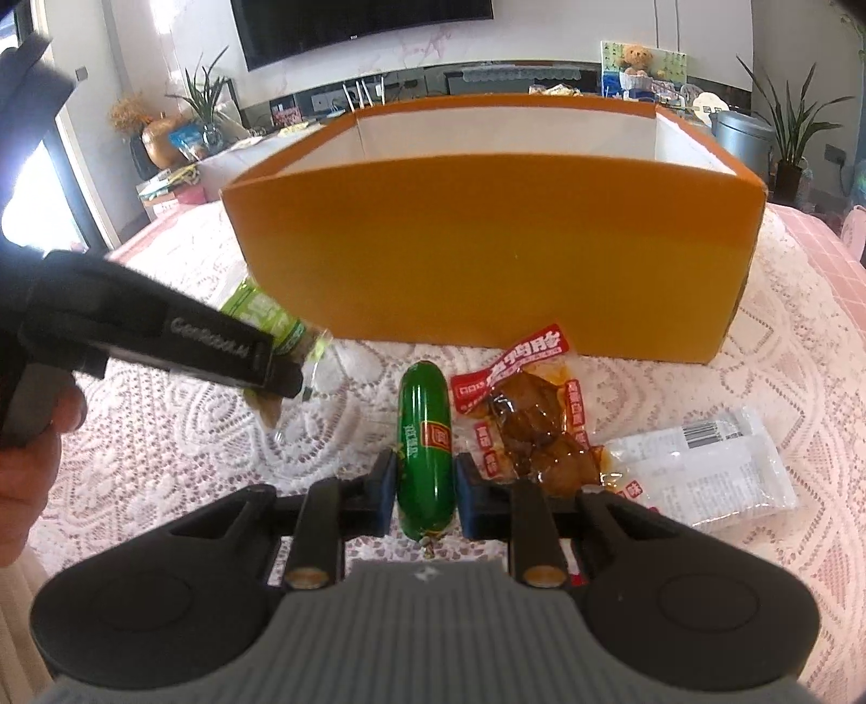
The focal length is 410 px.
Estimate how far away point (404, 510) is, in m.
0.120
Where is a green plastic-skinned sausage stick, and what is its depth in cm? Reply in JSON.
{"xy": [425, 495], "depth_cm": 11.8}
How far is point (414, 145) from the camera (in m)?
0.346
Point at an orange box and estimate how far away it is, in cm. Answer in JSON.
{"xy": [482, 221], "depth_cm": 17.7}
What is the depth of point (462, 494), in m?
0.103
